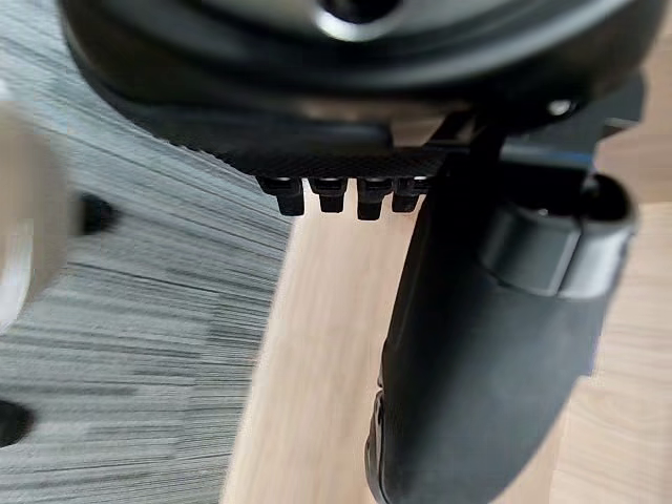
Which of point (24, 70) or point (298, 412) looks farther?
point (298, 412)

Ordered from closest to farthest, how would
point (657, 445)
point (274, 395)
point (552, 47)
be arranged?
1. point (552, 47)
2. point (657, 445)
3. point (274, 395)

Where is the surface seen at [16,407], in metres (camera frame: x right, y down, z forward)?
(-0.490, 0.206, 0.450)

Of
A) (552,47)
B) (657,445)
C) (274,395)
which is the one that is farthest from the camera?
(274,395)

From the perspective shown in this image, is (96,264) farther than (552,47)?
Yes

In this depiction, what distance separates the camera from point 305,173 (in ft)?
0.285

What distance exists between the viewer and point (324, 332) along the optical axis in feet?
2.292

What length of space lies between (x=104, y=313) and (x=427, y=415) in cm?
61.9

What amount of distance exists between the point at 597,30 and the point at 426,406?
2.75 inches

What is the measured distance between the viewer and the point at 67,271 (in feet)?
1.593

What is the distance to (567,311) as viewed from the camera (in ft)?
0.169

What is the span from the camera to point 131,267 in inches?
21.25

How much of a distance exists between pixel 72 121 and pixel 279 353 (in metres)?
0.516

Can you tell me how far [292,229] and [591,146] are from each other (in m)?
0.701

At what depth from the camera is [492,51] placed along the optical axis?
0.160 feet

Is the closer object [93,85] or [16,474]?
[93,85]

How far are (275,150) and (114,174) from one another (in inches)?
23.37

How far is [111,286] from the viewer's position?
52.3 cm

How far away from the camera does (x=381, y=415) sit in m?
0.079

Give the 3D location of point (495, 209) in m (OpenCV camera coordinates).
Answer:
(0.022, -0.009, 0.049)

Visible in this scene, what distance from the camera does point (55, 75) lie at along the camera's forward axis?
464mm

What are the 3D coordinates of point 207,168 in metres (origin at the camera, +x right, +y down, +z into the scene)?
(-0.277, -0.192, 0.611)

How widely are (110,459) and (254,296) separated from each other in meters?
0.361
